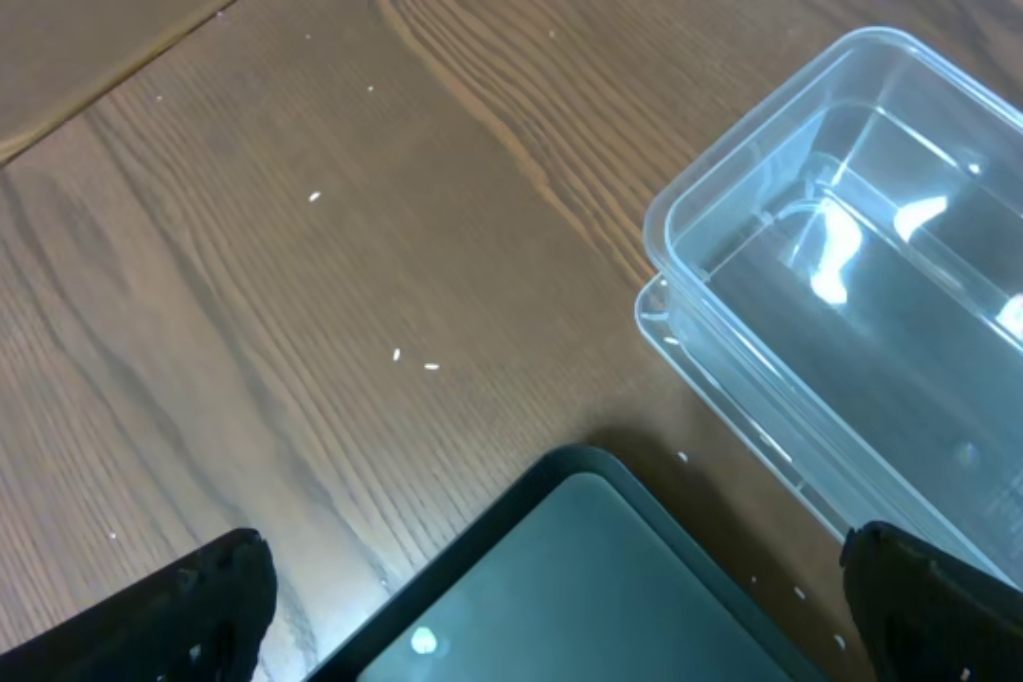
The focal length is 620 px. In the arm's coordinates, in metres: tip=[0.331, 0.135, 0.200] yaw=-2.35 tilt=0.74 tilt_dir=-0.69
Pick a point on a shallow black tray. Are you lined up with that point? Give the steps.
Shallow black tray: at (588, 597)
Going straight down, the gripper lands at: (584, 534)
Error right in the image ≈ 0.002 m
Error up in the image ≈ -0.028 m
Image right, in the arm's axes = (cos(yaw), sin(yaw)) = (cos(-2.35), sin(-2.35)) = (-0.703, -0.711)
Image up, in the arm's axes = (-sin(yaw), cos(yaw)) = (0.711, -0.703)
Move = error right × image right + error up × image up = 0.002 × (-0.703, -0.711) + (-0.028) × (0.711, -0.703) = (-0.021, 0.018) m
Target = tip + move = (0.331, 0.135) + (-0.021, 0.018) = (0.310, 0.153) m
Distance to move = √((-0.021)² + 0.018²) = 0.028 m
Lined up (within 0.02 m)? 0.028 ≥ 0.02, so no
